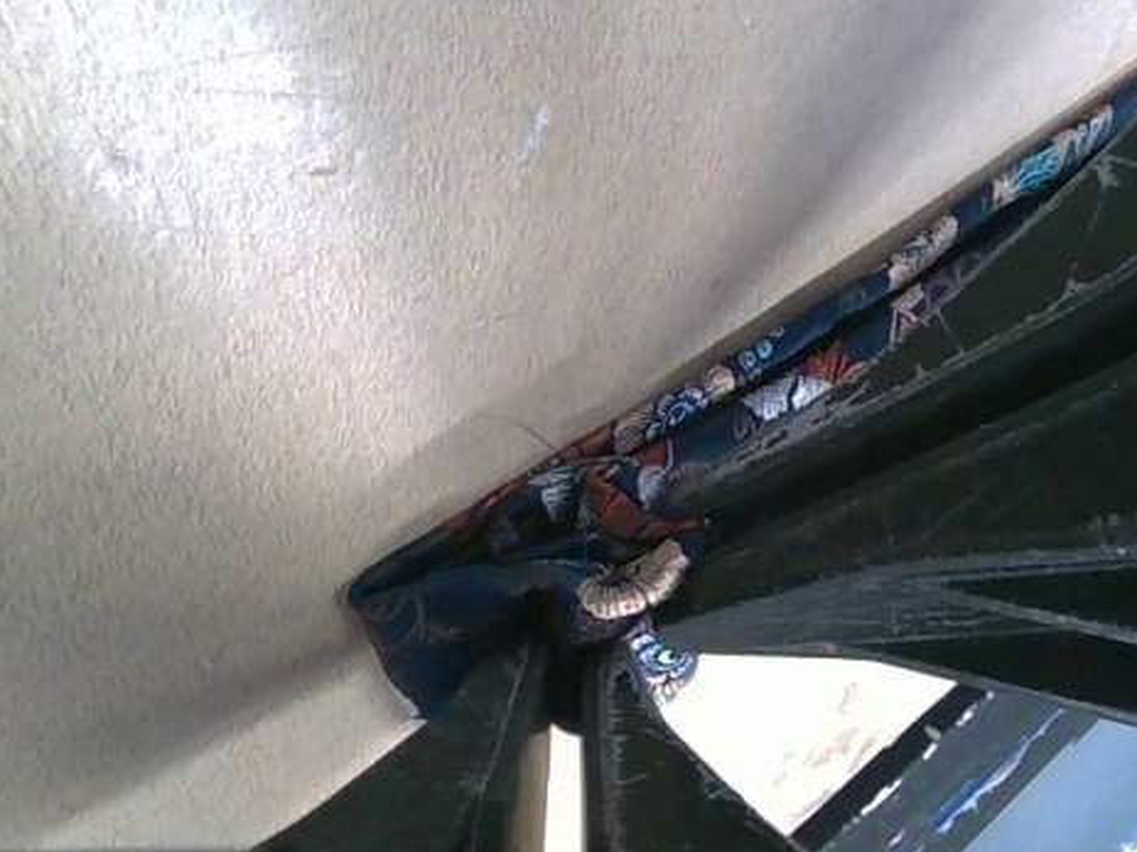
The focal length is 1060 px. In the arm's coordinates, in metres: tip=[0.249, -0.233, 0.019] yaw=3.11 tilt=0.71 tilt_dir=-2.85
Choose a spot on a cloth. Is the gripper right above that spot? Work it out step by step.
Cloth: at (558, 553)
Where the gripper would land: (504, 586)
Gap right in the picture ≈ -0.001 m
Gap up in the picture ≈ 0.016 m
Picture right, in the arm's axes = (cos(yaw), sin(yaw)) = (cos(3.11), sin(3.11)) = (-1.000, 0.032)
Picture up, in the arm's axes = (-sin(yaw), cos(yaw)) = (-0.032, -1.000)
Move = gap right * picture right + gap up * picture up = -0.001 * (-1.000, 0.032) + 0.016 * (-0.032, -1.000) = (0.000, -0.016) m
Target = tip + move = (0.249, -0.233) + (0.000, -0.016) = (0.249, -0.249) m
Distance to move = sqrt(0.000^2 + (-0.016)^2) = 0.016 m
Lined up (within 0.02 m)? 0.016 < 0.02, so yes
